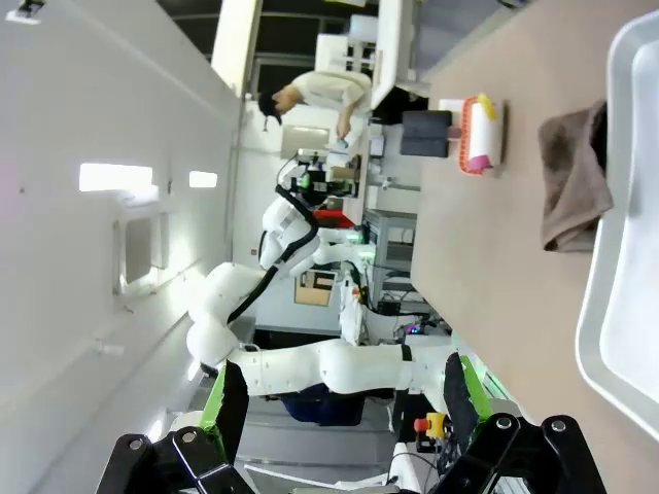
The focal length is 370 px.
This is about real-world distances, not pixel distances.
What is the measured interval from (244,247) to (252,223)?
39.4 cm

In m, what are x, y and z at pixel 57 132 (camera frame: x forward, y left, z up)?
(1.624, 1.510, 0.679)

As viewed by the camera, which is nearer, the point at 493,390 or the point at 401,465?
the point at 493,390

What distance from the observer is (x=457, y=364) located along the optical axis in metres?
0.124

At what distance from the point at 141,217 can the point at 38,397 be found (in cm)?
166.4

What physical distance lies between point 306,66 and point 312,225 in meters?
5.249

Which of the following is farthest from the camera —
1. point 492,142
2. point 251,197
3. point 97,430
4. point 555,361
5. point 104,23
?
point 251,197

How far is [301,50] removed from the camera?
17.344 ft

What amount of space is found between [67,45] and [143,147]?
120.7cm

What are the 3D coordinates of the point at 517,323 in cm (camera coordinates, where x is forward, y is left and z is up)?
(49.0, -26.9, -9.9)

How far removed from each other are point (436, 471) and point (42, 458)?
6.782 feet

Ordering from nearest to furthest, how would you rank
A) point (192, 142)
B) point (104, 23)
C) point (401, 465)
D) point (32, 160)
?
point (401, 465)
point (32, 160)
point (104, 23)
point (192, 142)

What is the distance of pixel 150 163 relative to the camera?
2.832 m

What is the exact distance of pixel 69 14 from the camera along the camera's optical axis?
1.428m

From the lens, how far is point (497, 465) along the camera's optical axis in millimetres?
75

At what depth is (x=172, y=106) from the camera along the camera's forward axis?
3.077 metres

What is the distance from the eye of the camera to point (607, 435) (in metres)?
0.269

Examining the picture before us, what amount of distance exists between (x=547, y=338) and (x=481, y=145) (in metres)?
0.316

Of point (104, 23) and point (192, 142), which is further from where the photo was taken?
point (192, 142)

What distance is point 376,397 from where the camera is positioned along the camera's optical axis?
2898 mm

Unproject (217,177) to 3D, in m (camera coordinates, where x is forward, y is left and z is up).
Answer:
(4.682, 1.448, 1.000)

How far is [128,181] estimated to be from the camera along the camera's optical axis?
251.6cm

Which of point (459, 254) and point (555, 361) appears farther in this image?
point (459, 254)
